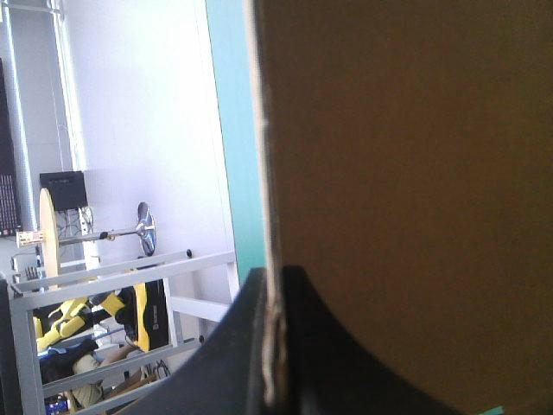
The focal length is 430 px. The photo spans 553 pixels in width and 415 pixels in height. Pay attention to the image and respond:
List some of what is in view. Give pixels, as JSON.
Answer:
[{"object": "brown box", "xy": [406, 172]}]

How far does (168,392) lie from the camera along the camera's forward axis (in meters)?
0.064

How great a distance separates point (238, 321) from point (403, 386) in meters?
0.035

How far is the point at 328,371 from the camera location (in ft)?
0.227

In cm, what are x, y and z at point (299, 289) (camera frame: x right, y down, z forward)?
(0.6, 2.4, 10.0)

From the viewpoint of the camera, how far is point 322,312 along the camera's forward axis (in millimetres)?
90

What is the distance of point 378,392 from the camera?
63 mm

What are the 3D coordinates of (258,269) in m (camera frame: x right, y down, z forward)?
(-0.004, 0.022, 0.113)

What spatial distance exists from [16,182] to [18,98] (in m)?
0.844

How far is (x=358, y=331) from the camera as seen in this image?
0.161 meters

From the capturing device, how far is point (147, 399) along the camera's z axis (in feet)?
0.204

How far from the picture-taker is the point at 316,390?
6.3 centimetres

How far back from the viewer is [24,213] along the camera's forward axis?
428.0 centimetres
